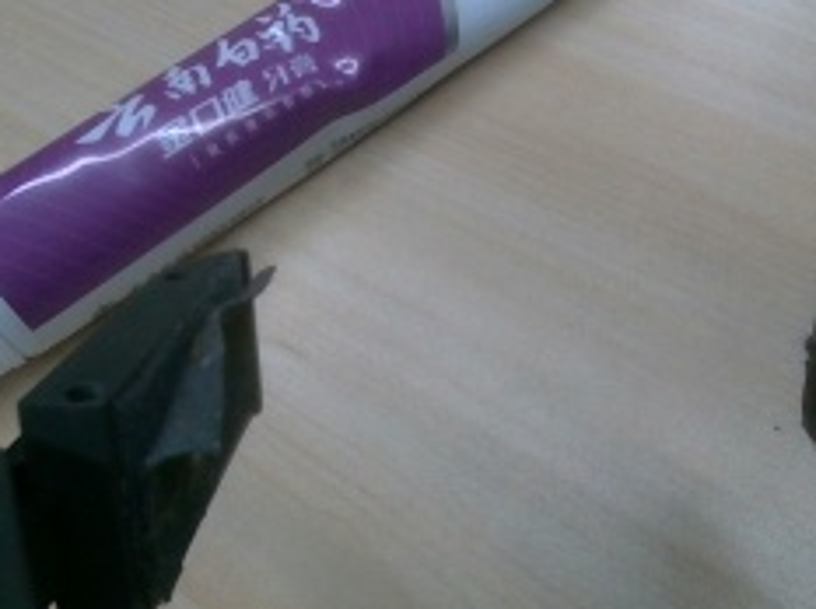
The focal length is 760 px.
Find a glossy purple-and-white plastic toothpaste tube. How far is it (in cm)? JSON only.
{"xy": [36, 250], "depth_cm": 12.9}
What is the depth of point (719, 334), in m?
0.15
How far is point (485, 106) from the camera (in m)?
0.18
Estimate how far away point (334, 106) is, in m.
0.15
